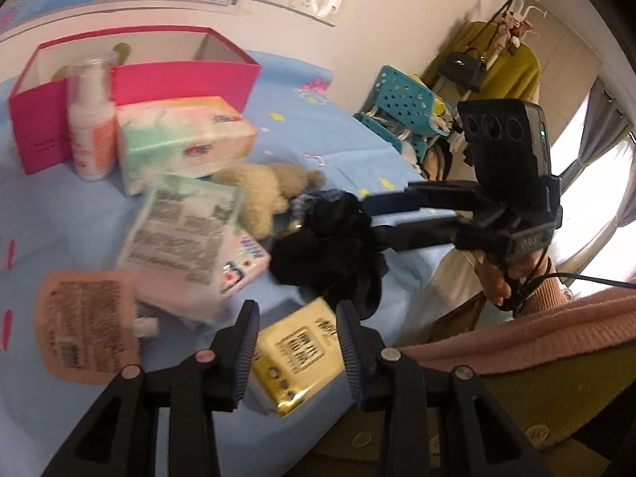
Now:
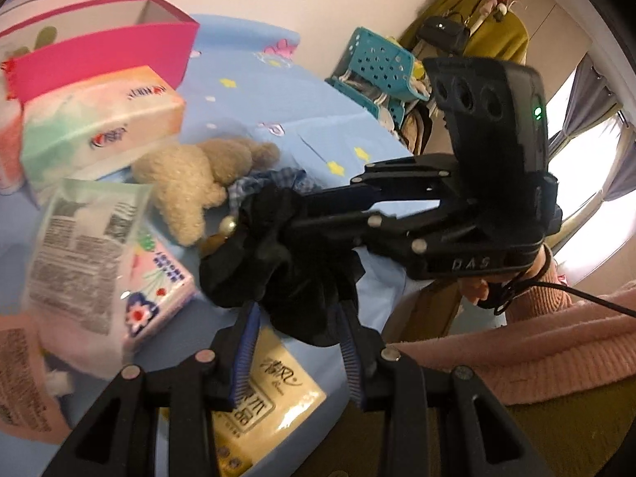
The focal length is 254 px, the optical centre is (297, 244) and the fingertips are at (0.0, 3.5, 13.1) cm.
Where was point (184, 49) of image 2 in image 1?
[247, 86]
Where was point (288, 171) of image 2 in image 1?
[335, 191]
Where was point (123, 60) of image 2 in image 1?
[202, 89]
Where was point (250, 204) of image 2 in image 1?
[312, 211]
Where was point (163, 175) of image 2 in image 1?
[245, 184]
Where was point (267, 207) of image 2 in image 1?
[323, 215]
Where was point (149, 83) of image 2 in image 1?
[227, 113]
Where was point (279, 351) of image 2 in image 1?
[328, 314]
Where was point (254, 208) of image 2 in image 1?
[315, 214]
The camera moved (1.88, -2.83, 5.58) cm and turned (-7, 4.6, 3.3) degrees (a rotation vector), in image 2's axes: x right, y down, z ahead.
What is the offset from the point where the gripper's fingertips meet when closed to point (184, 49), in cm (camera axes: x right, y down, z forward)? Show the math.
Same point in image 1: (247, 86)
Lens distortion: too large to triangulate
Depth by eye ≈ 17.6 cm
Right of the camera ≈ -11.1 cm
Down from the camera ≈ -19.2 cm
From the fingertips = (right, down, depth) - fingertips = (-11.1, -19.2, 17.6) - (0.0, 3.5, 13.1) = (-11.1, -22.7, 4.5) cm
Would the fingertips close on that exact spot? no
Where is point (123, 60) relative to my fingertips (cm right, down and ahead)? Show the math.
Same point in image 1: (202, 89)
Lens distortion: too large to triangulate
Depth by eye ≈ 13.6 cm
Right of the camera ≈ -15.1 cm
Down from the camera ≈ -16.0 cm
From the fingertips = (right, down, depth) - fingertips = (-15.1, -16.0, 13.6) - (0.0, 3.5, 13.1) = (-15.1, -19.5, 0.5) cm
Would the fingertips close on that exact spot? no
